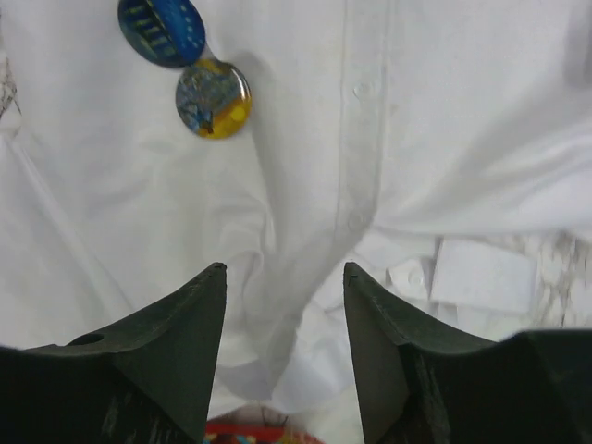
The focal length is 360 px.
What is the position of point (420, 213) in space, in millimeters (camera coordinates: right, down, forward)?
(89, -8, 264)

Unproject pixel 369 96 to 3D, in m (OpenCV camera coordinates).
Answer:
(0.045, -0.081, 0.232)

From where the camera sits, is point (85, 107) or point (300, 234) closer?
point (85, 107)

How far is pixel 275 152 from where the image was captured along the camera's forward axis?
0.748ft

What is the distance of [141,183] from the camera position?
0.215 m

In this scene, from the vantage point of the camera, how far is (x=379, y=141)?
24.2 centimetres

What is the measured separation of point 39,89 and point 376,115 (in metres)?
0.194

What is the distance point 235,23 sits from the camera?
0.203 metres

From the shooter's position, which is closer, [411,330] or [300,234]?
[411,330]

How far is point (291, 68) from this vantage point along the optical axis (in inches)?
8.53

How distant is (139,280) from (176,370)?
160 mm

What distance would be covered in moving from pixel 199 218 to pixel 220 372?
115mm

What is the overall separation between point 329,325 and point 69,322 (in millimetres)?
174

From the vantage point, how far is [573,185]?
27.4 centimetres

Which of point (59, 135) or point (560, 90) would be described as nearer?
point (59, 135)

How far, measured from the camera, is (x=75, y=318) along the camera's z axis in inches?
8.92

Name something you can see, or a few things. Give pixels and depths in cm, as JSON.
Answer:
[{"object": "brooch", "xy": [162, 29], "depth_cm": 18.6}]

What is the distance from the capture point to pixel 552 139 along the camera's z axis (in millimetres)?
271
